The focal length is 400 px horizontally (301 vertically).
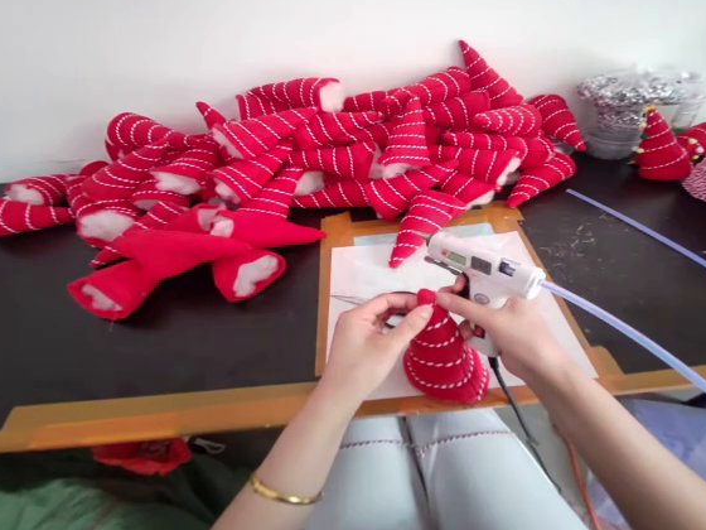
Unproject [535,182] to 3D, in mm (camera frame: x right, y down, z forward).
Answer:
(299, -178, 600)

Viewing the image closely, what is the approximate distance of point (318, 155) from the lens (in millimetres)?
613

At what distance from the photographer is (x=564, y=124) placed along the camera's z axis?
2.012ft

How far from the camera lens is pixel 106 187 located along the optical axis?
635 millimetres

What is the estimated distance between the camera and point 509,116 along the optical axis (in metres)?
0.54

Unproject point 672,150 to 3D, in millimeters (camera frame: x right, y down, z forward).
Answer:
(530, -246, 564)

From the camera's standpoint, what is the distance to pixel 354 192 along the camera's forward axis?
2.062 ft

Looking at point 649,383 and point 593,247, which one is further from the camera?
point 593,247

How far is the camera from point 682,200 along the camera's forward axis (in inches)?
23.34

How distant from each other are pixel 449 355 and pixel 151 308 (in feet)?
1.25

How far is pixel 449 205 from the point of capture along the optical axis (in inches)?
22.24

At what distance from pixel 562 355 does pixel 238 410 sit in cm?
32.3

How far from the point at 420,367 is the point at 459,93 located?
0.54 meters

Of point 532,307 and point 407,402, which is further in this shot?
point 407,402

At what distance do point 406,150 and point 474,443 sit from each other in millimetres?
519

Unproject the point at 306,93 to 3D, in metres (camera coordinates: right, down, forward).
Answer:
(-0.074, -0.357, 0.574)

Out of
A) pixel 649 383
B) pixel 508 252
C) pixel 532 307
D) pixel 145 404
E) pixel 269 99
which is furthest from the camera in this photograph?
pixel 269 99

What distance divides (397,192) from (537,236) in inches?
8.89

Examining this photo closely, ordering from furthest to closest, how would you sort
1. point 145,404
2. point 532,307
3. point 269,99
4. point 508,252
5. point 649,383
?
1. point 269,99
2. point 508,252
3. point 145,404
4. point 649,383
5. point 532,307

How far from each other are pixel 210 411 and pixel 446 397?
9.26 inches

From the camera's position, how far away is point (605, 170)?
26.56 inches

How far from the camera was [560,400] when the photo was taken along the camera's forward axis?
0.33 m
